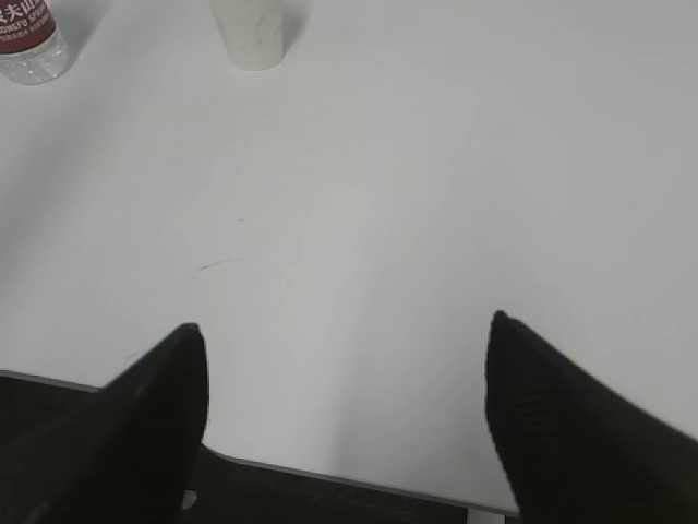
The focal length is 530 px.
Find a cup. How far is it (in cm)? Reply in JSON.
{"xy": [251, 33], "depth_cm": 47.3}
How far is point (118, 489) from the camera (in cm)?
7.5
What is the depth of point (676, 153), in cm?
43.5
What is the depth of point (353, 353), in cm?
34.5
